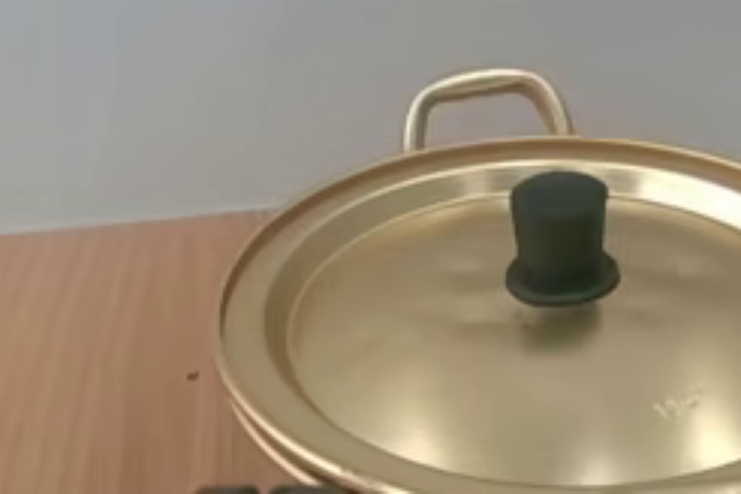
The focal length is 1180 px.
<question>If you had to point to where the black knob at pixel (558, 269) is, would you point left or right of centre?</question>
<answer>right</answer>
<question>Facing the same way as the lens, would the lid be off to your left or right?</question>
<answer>right</answer>
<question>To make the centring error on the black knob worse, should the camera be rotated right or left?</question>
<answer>left</answer>
